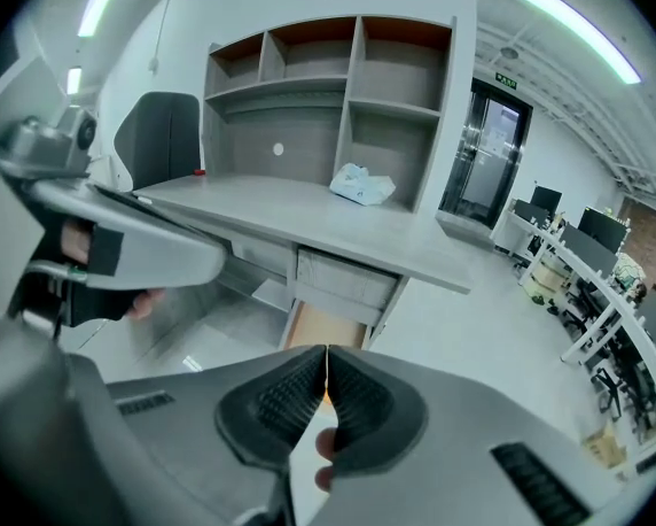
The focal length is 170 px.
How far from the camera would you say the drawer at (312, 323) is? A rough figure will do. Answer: 0.45 m
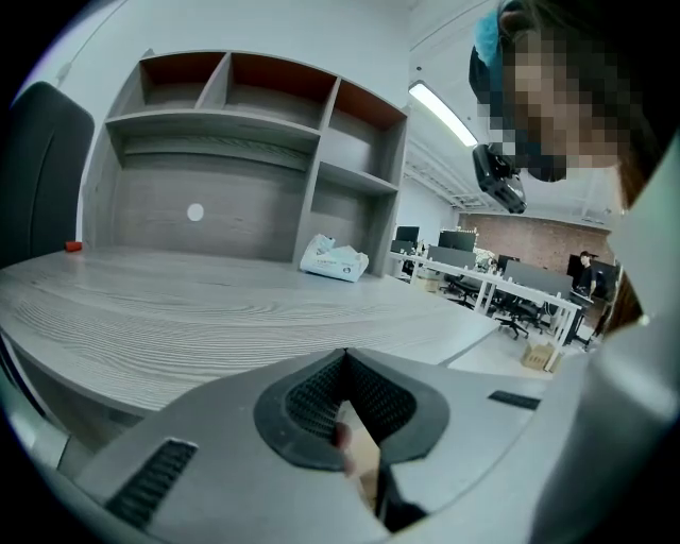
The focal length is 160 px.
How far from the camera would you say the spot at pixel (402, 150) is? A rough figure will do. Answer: 0.42 m
